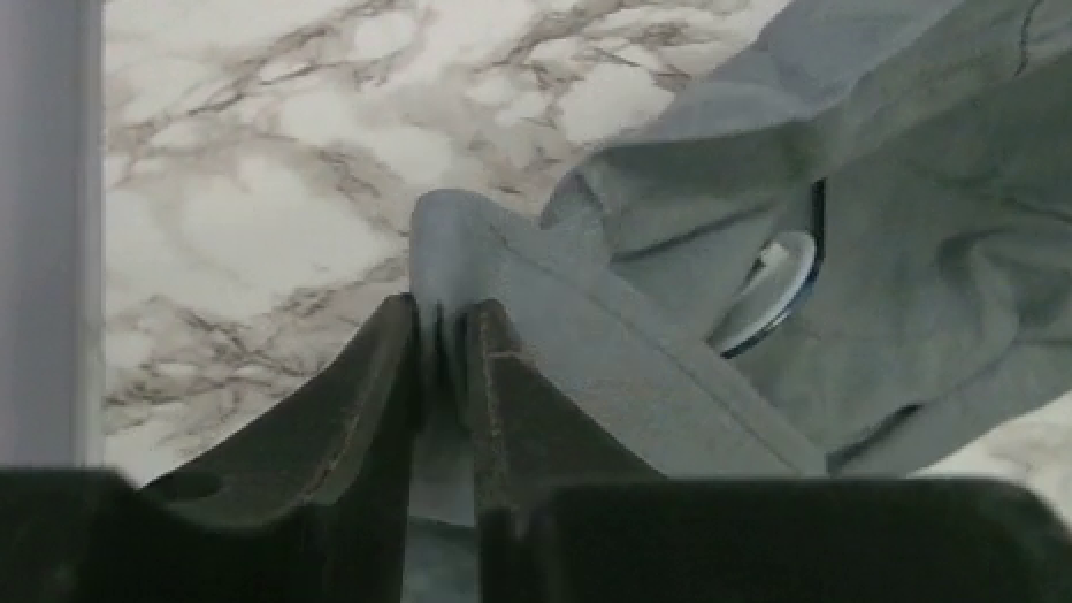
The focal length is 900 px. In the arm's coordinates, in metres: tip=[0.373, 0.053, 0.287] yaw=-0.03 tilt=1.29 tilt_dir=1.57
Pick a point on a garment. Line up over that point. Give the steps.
Garment: pixel (1022, 252)
Spot straight below the gripper: (441, 317)
Offset right in the picture ~ 0.208 m
Offset up in the picture ~ 0.088 m
Picture right, in the arm's axes = (cos(yaw), sin(yaw)) = (cos(-0.03), sin(-0.03)) = (1.000, -0.030)
Picture up, in the arm's axes = (-sin(yaw), cos(yaw)) = (0.030, 1.000)
Move = offset right * picture right + offset up * picture up = 0.208 * (1.000, -0.030) + 0.088 * (0.030, 1.000) = (0.211, 0.082) m
Target = tip + move = (0.373, 0.053) + (0.211, 0.082) = (0.584, 0.135) m
Distance to move = sqrt(0.211**2 + 0.082**2) = 0.226 m
Lined up to begin with (within 0.02 m)? 0.226 >= 0.02, so no
